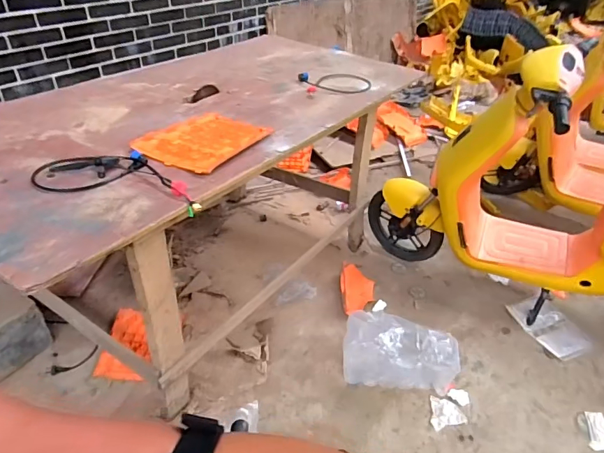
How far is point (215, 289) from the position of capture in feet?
6.19

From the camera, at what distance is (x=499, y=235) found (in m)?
1.82

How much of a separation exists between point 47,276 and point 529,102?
1.29m

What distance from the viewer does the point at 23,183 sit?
100.7cm

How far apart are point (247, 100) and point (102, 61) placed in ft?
3.41

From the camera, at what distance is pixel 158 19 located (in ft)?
7.65

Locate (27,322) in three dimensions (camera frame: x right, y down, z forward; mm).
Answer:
(-952, 336, 1473)

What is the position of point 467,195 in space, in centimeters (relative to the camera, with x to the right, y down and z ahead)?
(59.9, -10.8, 158.0)

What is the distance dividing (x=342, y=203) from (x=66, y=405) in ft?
5.16

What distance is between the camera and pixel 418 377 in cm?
147.1

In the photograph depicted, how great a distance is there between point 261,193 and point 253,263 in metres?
0.57

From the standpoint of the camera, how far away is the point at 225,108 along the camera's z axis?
149.2 cm

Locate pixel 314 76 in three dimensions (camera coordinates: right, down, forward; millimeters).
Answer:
(50, -595, 1772)

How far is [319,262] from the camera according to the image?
80.56 inches

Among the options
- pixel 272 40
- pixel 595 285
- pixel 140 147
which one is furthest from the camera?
pixel 272 40

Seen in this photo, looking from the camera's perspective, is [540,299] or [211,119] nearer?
[211,119]

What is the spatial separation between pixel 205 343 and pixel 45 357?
2.108 feet

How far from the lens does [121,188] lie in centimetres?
102.7

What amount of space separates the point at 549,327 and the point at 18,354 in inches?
78.11

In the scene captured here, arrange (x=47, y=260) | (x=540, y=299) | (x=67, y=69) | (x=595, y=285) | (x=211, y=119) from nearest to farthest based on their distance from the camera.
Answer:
(x=47, y=260) → (x=211, y=119) → (x=595, y=285) → (x=540, y=299) → (x=67, y=69)

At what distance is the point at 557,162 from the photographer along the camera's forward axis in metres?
2.24

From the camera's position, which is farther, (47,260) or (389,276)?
(389,276)

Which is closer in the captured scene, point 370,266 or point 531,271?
point 531,271
